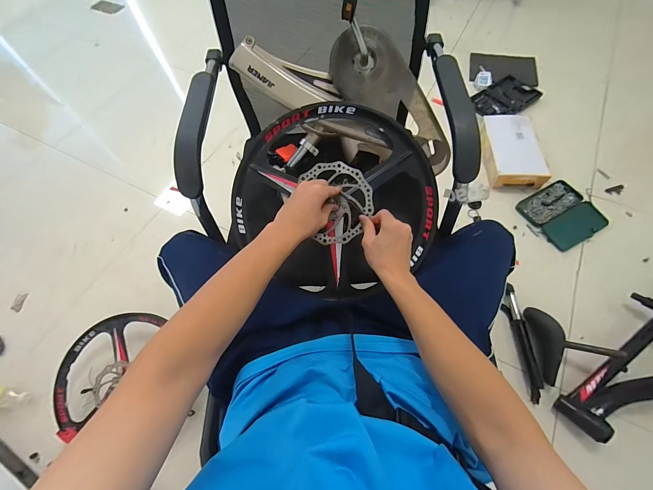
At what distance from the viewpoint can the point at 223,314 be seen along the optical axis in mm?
316

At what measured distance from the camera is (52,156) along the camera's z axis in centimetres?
139.5

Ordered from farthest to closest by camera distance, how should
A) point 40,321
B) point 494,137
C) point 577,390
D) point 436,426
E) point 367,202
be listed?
point 494,137, point 40,321, point 577,390, point 367,202, point 436,426

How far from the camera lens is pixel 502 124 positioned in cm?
126.7

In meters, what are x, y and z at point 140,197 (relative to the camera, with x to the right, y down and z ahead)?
(-0.821, -0.210, 1.276)

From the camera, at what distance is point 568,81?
145.6 centimetres

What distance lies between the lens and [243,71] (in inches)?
24.61

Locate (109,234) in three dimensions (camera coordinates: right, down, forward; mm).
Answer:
(-910, -43, 1209)

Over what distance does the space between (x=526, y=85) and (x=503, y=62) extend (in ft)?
0.74

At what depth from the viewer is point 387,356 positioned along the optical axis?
40.4 cm

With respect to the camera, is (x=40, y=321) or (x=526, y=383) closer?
(x=526, y=383)

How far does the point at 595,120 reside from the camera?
1301 millimetres

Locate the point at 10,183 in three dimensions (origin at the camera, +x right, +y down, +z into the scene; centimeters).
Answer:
(-152.2, -29.6, 138.9)

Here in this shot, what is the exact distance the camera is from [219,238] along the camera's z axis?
0.64 m

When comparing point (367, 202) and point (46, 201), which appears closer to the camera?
point (367, 202)

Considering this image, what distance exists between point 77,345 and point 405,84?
3.894 feet

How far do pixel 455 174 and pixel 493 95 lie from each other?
124.0 centimetres

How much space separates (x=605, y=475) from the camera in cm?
78.1

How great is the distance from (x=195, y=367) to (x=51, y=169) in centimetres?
169.6

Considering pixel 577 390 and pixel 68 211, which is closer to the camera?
pixel 577 390

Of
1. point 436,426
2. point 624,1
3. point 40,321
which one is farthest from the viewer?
point 624,1

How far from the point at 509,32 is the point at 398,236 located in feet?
6.63

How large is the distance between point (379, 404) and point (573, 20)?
2339mm
